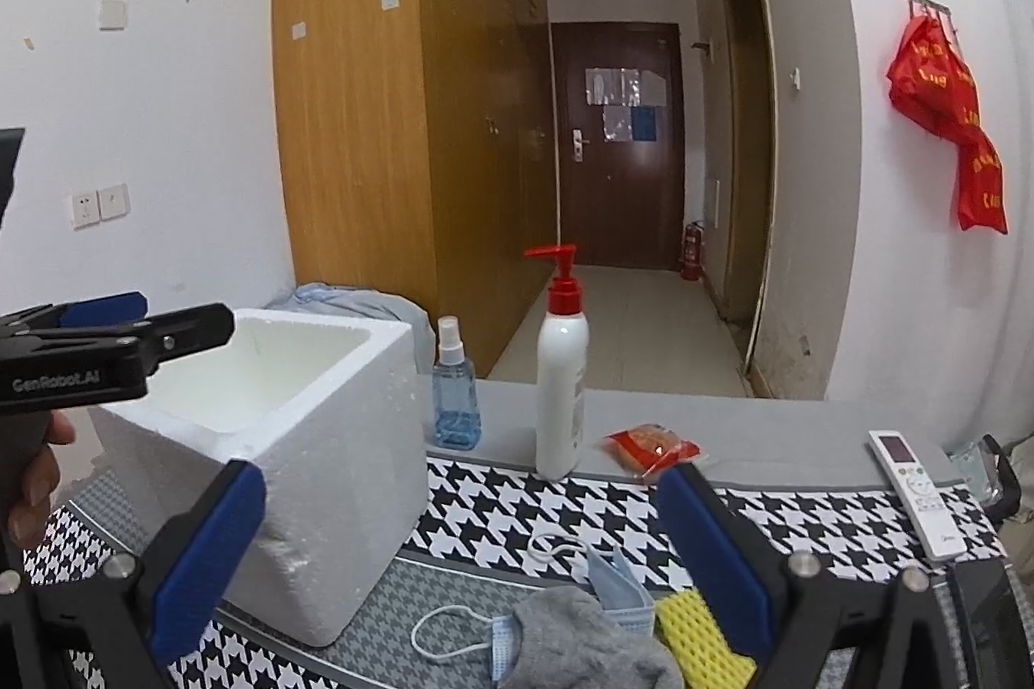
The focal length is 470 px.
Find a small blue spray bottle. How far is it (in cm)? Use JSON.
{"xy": [455, 398], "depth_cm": 43.8}
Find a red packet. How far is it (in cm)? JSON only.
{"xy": [651, 444], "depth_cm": 39.1}
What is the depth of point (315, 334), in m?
0.343
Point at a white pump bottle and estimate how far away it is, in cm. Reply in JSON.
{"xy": [561, 375], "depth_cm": 35.9}
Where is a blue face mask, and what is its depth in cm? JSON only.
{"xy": [613, 582], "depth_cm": 25.2}
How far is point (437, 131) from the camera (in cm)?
142.5
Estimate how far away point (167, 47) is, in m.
0.982
